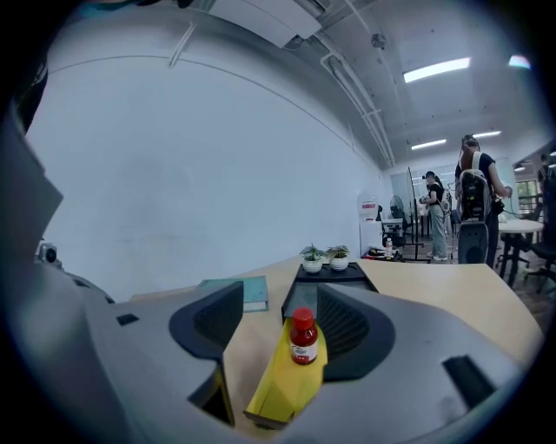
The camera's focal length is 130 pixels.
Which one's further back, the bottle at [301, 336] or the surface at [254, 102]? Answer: the surface at [254, 102]
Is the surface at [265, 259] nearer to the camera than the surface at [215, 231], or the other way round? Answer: the surface at [215, 231]
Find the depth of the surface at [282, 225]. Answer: approximately 88.0 centimetres
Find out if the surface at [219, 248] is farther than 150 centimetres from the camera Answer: no
